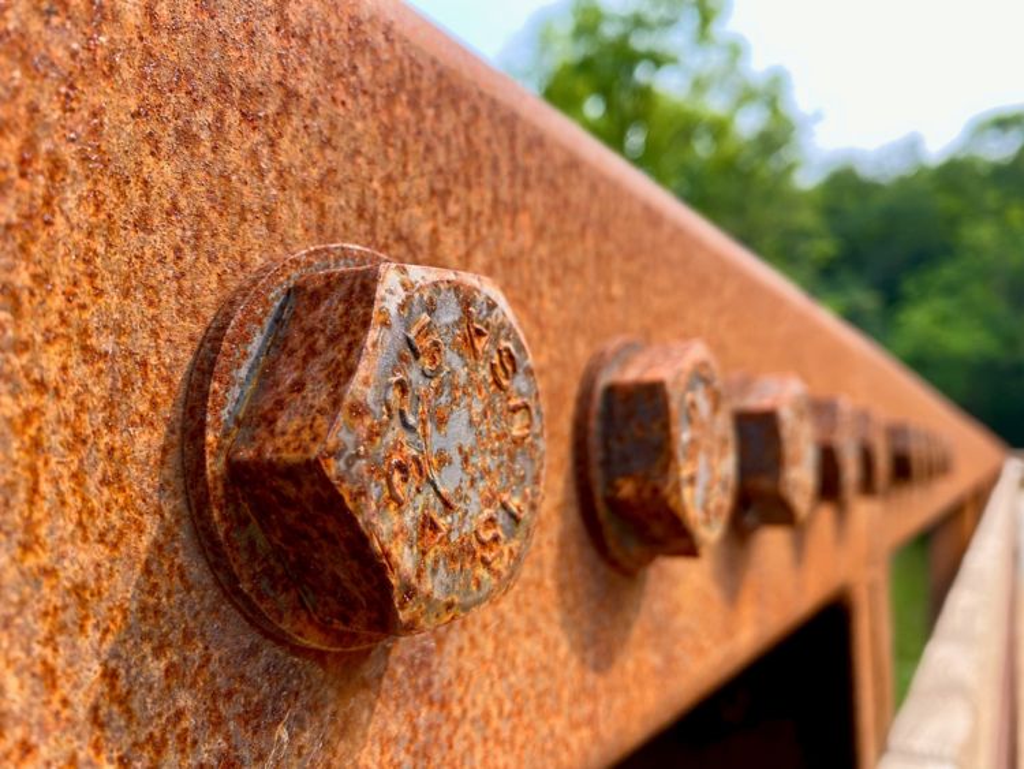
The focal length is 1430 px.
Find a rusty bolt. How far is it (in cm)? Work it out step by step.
Position in the image: (388, 451)
Edge pixels: (366, 642), (404, 265)
Span in pixels = sqrt((404 - 366)^2 + (642 - 265)^2) = 379 px
Real span ≈ 3.8 cm
Depth = focal length * real span / span in pixels = 1430 * 3.8 / 379 = 14.3 cm
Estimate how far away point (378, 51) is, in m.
0.169
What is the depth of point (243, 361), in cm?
14.4
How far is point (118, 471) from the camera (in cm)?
13.2
